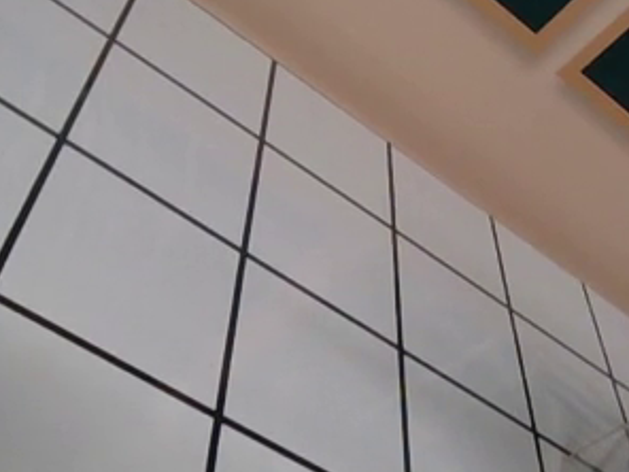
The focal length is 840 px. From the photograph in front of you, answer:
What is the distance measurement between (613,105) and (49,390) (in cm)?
46.3

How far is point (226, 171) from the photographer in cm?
43.3

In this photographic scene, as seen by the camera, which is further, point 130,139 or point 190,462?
point 130,139

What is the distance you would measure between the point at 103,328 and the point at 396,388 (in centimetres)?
16.0

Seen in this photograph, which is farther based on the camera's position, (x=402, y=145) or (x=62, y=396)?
(x=402, y=145)

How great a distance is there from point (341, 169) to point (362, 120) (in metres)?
0.08

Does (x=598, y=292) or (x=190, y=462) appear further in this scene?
(x=598, y=292)

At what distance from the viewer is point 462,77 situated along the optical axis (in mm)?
588

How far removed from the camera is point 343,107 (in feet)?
1.89

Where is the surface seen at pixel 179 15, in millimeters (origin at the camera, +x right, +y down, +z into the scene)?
(-82, -133, 507)

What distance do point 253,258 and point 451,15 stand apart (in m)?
0.25

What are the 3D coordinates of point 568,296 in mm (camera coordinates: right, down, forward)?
(184, 44, 626)

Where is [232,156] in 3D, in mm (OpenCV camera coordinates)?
(-44, -42, 445)

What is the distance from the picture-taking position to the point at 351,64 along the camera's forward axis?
0.58 m

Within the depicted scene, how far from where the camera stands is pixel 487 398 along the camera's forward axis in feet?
1.51

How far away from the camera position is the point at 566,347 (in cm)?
56.9

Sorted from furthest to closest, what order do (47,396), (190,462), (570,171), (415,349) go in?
(570,171), (415,349), (190,462), (47,396)

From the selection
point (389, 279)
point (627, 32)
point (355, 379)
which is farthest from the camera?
point (627, 32)

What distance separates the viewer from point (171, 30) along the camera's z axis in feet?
1.60

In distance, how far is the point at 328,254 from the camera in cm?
44.8

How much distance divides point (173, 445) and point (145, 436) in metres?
0.01

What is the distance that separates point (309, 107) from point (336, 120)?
0.03 m

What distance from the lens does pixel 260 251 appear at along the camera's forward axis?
408 mm
